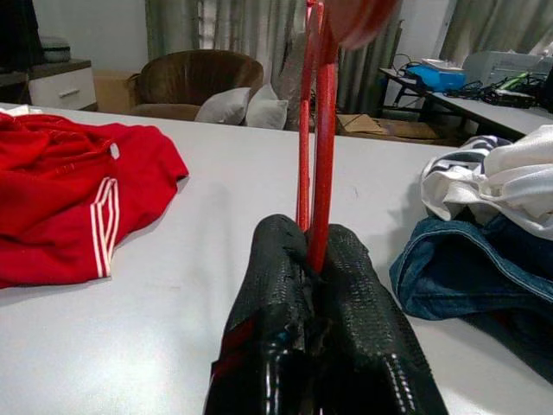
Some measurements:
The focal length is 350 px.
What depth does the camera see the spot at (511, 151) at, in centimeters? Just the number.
26.7
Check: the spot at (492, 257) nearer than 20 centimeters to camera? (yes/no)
no
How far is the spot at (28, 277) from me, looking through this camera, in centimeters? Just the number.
26.4
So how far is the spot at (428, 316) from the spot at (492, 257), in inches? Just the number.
2.8
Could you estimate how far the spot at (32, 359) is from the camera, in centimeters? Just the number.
21.8
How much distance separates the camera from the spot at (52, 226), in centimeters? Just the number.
28.8
